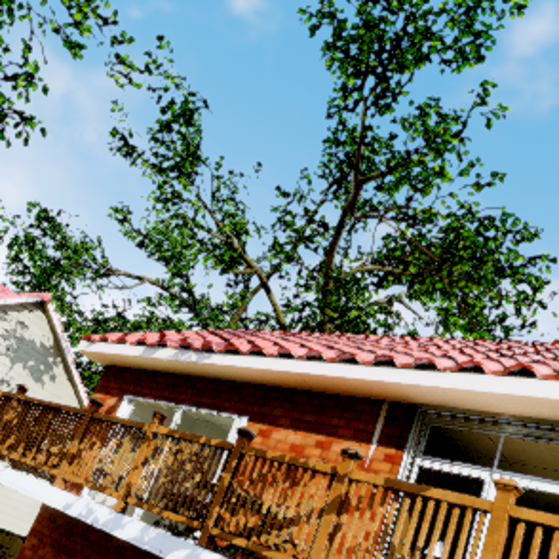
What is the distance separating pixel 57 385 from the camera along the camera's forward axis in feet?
64.9

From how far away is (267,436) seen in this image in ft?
29.1

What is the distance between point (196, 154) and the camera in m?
20.6

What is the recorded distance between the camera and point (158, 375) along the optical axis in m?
10.9

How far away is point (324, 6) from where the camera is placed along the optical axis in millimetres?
13083

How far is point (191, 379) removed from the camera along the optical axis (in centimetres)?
1037

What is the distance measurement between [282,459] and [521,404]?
10.6ft

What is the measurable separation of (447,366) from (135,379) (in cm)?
592

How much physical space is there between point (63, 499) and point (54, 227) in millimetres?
37173

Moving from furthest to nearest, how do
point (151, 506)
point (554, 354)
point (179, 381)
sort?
point (179, 381)
point (554, 354)
point (151, 506)

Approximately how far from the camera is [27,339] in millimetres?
18920

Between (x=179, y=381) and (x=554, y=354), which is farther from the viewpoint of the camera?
(x=179, y=381)

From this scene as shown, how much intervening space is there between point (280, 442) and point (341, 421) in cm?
94

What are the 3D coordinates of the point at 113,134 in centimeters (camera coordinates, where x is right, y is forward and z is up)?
(-574, 2056, 483)

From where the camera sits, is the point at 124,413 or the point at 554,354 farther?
the point at 124,413

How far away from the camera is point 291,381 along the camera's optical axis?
8.88 m

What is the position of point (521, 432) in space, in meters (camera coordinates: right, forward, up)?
(2.61, 7.28, -1.76)

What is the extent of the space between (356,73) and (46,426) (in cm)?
1184

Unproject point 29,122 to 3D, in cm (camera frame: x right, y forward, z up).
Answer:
(-392, 924, 242)

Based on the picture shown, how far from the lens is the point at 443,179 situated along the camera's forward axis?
15.8 meters

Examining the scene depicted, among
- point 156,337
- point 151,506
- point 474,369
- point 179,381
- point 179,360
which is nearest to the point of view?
point 151,506

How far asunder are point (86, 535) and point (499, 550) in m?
7.74

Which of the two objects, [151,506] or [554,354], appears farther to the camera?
[554,354]
